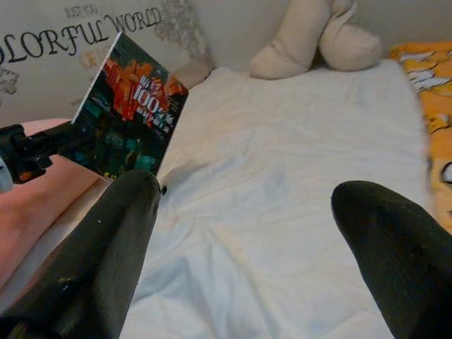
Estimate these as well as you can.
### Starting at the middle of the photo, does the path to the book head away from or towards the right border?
away from

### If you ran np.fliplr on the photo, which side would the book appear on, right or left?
right

